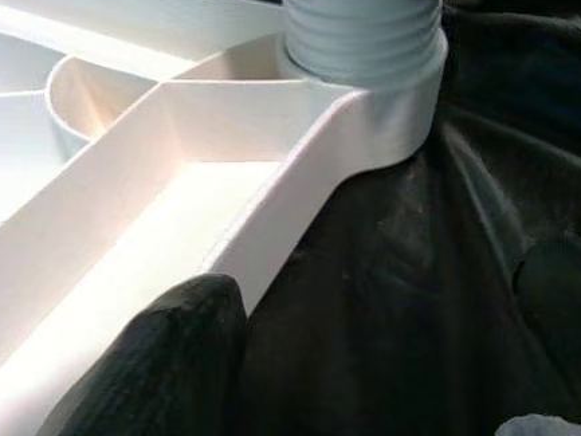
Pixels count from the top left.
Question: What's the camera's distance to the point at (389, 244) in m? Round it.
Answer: 0.15m

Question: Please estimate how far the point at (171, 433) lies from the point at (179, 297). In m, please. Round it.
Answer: 0.02m

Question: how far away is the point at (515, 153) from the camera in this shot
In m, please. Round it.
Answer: 0.16m

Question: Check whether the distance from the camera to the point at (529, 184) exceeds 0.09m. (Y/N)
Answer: Y

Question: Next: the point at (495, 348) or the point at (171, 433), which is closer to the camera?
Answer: The point at (171, 433)

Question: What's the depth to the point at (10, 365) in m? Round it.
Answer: 0.13m

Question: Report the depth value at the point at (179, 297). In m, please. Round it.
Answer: 0.08m

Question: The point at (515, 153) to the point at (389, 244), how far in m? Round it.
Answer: 0.05m

